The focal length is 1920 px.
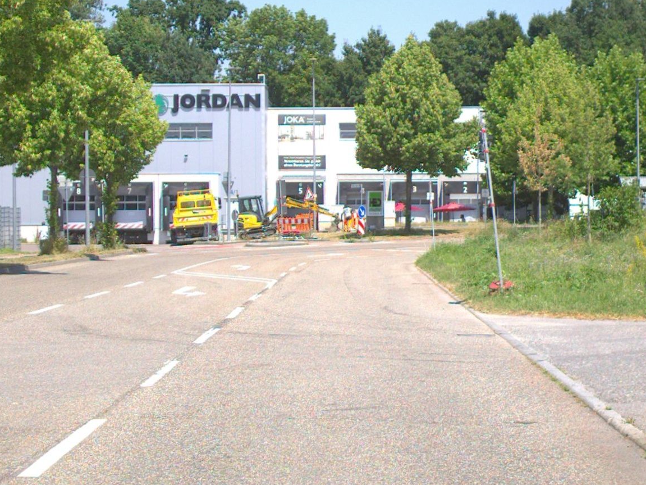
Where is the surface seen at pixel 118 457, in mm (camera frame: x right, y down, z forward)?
(-1267, 1322, 11944)

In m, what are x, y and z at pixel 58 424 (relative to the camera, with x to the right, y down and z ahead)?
(-1.88, 1.28, 13.68)

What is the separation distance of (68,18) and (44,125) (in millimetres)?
14639

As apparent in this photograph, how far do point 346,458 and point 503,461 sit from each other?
0.97 m

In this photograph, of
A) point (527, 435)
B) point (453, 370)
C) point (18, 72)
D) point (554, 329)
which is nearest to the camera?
point (527, 435)

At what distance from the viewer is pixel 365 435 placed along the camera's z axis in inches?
523

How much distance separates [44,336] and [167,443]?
1128cm

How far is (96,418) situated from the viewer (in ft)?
46.5

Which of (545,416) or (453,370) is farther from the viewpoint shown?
(453,370)

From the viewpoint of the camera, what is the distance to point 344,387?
17.2 m

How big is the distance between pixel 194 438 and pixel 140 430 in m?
0.51

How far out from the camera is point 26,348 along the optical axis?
844 inches

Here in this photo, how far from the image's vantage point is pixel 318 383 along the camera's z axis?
17.5 meters

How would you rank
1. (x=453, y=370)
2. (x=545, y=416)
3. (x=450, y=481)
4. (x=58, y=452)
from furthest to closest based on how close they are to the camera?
1. (x=453, y=370)
2. (x=545, y=416)
3. (x=58, y=452)
4. (x=450, y=481)

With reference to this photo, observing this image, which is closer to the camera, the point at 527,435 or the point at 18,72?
the point at 527,435

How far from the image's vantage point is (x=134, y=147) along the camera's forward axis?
245 ft

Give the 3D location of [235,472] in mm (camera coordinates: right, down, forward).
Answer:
(-513, 1339, 11302)

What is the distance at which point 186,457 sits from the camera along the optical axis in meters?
12.1

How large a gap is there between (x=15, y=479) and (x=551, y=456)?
348 centimetres

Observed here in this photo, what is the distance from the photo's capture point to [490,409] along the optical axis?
50.2 ft

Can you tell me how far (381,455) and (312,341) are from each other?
37.3 feet

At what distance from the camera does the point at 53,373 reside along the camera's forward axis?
1818cm

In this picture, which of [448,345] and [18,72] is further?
[18,72]
